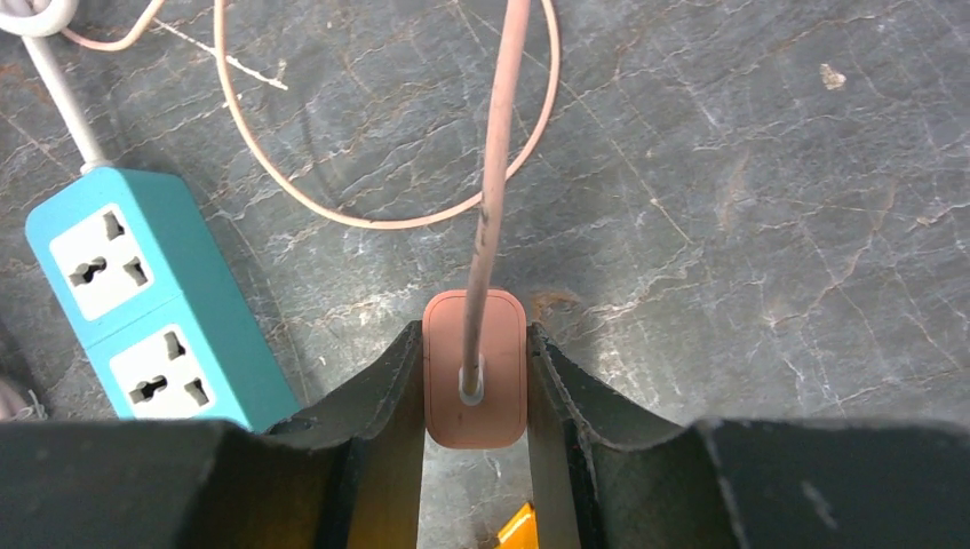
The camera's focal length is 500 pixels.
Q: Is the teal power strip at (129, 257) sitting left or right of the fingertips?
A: Left
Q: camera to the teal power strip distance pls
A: Roughly 179 mm
